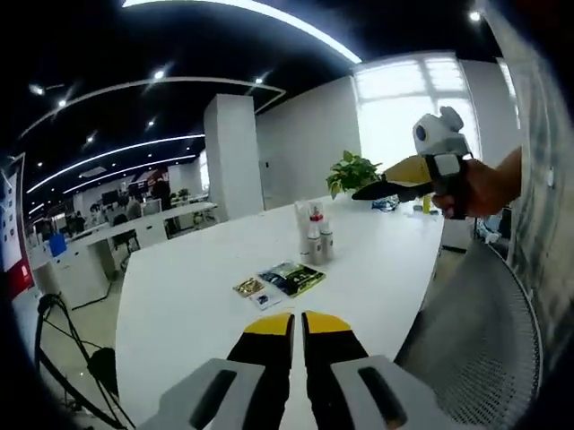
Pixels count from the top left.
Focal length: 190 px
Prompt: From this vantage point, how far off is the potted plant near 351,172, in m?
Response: 1.12 m

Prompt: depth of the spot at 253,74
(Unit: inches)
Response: 91 in

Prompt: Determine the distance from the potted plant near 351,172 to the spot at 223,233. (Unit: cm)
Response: 83 cm

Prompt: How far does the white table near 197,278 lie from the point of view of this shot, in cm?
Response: 51 cm

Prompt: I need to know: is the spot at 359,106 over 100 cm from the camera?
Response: yes

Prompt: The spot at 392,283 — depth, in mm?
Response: 388 mm

